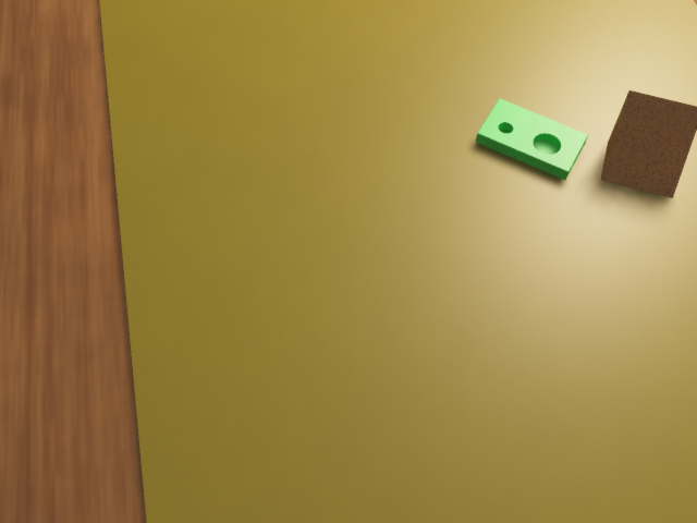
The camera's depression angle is 56 deg.
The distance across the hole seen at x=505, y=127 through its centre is 1.0 centimeters.
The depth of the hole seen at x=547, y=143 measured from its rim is 0.7 centimeters.
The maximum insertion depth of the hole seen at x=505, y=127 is 0.7 centimeters.
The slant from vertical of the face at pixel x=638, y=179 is 35 deg.
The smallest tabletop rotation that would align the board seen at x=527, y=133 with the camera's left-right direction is 28 deg.
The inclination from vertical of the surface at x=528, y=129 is 90 deg.
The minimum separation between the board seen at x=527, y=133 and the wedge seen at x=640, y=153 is 1.4 centimeters.
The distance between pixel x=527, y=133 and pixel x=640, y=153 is 7.4 centimeters.
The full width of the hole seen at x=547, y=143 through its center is 1.9 centimeters.
